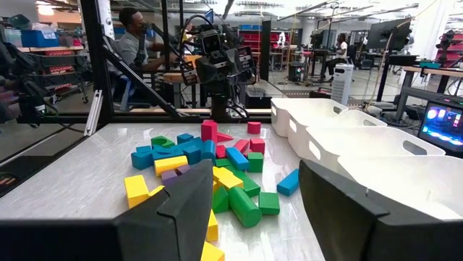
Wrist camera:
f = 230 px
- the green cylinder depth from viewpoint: 31.8 cm
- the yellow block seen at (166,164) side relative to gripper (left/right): Left
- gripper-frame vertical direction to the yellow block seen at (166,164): Down
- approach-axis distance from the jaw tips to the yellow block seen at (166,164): 29.3 cm
